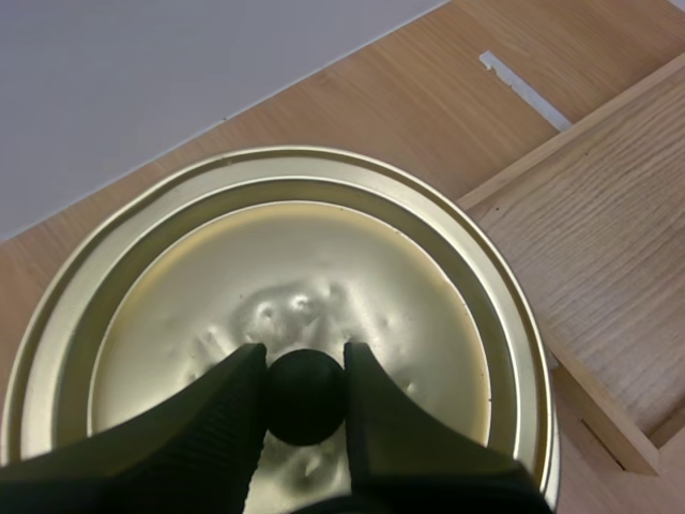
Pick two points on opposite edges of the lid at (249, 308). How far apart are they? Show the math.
Real span ≈ 16.0 cm
Opposite edges: (43, 298), (534, 324)
Apparent span = √((534 - 43)² + (324 - 298)²) = 492 px
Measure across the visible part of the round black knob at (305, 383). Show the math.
Real span ≈ 2.6 cm
Opposite edges: (305, 349), (305, 444)
Apparent span = 444 - 349 = 95 px
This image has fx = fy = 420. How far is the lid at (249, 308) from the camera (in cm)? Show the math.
Distance = focal length · real span / apparent span = 420 · 16.0 / 492 = 13.7 cm
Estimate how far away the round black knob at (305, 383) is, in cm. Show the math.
Distance = focal length · real span / apparent span = 420 · 2.6 / 95 = 11.5 cm
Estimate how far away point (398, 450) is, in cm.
6.1
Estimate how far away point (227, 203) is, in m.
0.147
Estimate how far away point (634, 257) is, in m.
0.240
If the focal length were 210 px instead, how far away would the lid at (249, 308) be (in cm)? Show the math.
Distance = focal length · real span / apparent span = 210 · 16.0 / 492 = 6.8 cm
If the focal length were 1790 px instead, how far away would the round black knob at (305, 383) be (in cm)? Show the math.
Distance = focal length · real span / apparent span = 1790 · 2.6 / 95 = 49.0 cm
